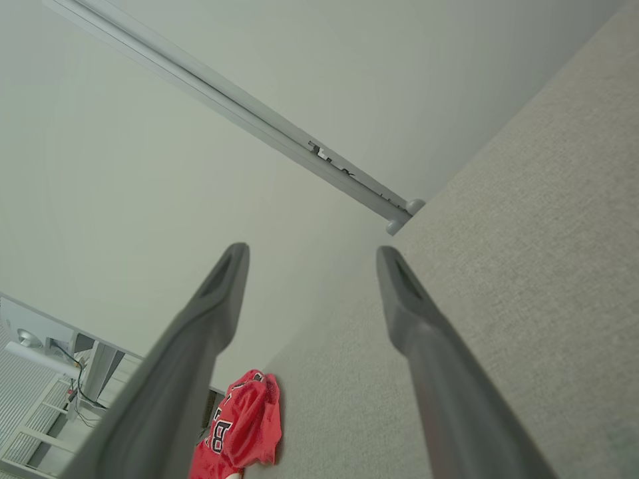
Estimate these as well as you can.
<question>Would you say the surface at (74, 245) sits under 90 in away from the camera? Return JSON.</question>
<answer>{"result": true}</answer>
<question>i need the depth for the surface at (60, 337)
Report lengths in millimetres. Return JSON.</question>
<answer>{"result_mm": 1540}</answer>
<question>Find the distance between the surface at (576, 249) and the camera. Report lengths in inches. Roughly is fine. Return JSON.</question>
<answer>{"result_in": 8}</answer>
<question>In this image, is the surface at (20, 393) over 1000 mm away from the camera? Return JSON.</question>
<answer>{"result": true}</answer>
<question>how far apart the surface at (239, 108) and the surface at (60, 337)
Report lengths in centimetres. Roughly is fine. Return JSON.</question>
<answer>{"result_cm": 159}</answer>
